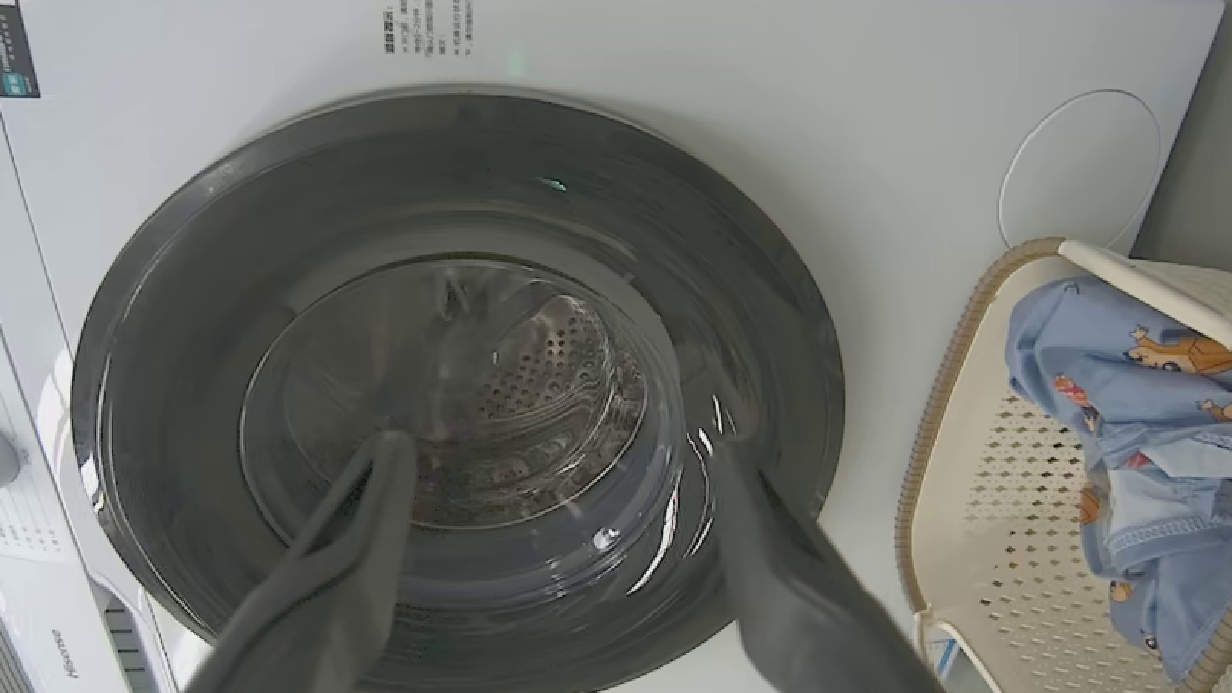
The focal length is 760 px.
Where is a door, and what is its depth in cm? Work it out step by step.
Pixel: (175, 395)
Edges: (81, 402), (844, 402)
Size in the image = 844 - 81 = 763 px
Physical size: about 44.2 cm
Distance from the camera = focal length * physical size / size in the image = 760 * 44.2 / 763 = 44.0 cm
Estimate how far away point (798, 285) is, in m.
0.418
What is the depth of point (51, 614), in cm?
53.5
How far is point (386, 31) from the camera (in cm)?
37.6
